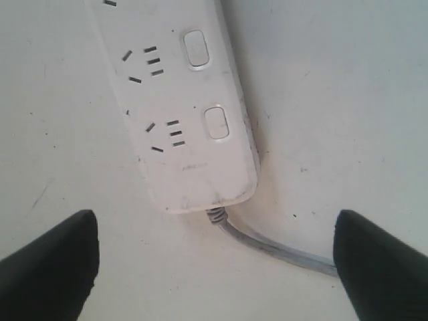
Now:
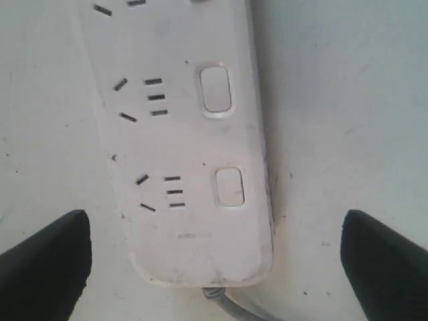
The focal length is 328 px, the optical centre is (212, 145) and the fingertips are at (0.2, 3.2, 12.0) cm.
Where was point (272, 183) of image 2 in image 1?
[253, 124]
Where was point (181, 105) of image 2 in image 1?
[172, 64]
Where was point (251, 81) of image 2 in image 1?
[221, 37]
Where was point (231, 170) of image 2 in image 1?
[216, 109]
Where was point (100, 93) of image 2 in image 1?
[112, 64]
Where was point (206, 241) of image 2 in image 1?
[204, 169]
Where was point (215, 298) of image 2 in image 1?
[219, 222]
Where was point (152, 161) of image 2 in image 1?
[157, 111]
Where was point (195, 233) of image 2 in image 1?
[195, 164]
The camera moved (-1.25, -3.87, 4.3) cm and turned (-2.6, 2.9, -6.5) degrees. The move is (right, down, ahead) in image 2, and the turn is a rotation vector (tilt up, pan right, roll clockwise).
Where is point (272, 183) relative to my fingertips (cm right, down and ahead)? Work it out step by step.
In image 1: (253, 124)
Lens distortion: small
With the camera's turn undone = (253, 124) rotated by (2.6, -2.9, 6.5) degrees = (239, 113)
Shift in y = 113 - 183 = -70 px
Pixels from centre = 113 - 145 = -32 px
Depth = (focal length * move down - pixels from centre * move ahead) / shift = (328 * (-3.87) - (-32) * 4.3) / (-70) = (-1269.36 - (-137.6)) / (-70) = -1131.76 / (-70) = 16.2 cm
Right of the camera = (x - centre x) * depth / focal length = (272 - 212) * 16.2 / 328 = 3.0 cm
Down from the camera = (y - centre y) * depth / focal length = (183 - 145) * 16.2 / 328 = 1.9 cm
Offset = (right, down, depth) - fingertips = (3.0, 1.9, 16.2) - (0.2, 3.2, 12.0) = (2.8, -1.3, 4.2) cm
If I closed now, would that point be between the fingertips? no
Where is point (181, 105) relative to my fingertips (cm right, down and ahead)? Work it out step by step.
In image 1: (172, 64)
Lens distortion: small
With the camera's turn undone = (172, 64) rotated by (2.6, -2.9, 6.5) degrees = (165, 42)
Shift in y = 42 - 105 = -63 px
Pixels from centre = 42 - 145 = -103 px
Depth = (focal length * move down - pixels from centre * move ahead) / shift = (328 * (-3.87) - (-103) * 4.3) / (-63) = (-1269.36 - (-442.9)) / (-63) = -826.46 / (-63) = 13.1 cm
Right of the camera = (x - centre x) * depth / focal length = (181 - 212) * 13.1 / 328 = -1.2 cm
Down from the camera = (y - centre y) * depth / focal length = (105 - 145) * 13.1 / 328 = -1.6 cm
Offset = (right, down, depth) - fingertips = (-1.2, -1.6, 13.1) - (0.2, 3.2, 12.0) = (-1.4, -4.8, 1.1) cm
If I closed now, would that point be between the fingertips? no
